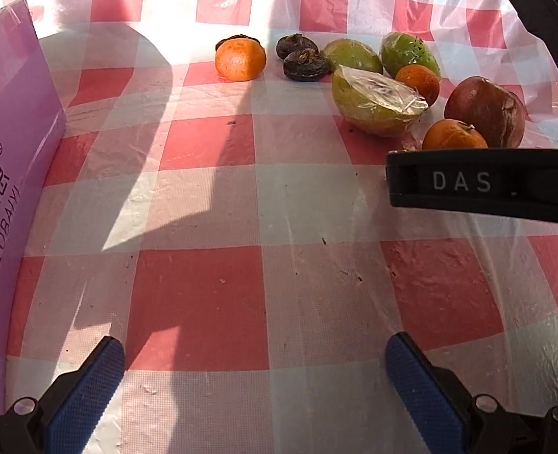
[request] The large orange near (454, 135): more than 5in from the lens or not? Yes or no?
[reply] yes
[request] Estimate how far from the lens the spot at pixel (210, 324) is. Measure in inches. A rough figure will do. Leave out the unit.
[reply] 5
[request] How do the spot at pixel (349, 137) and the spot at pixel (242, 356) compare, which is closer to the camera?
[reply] spot at pixel (242, 356)
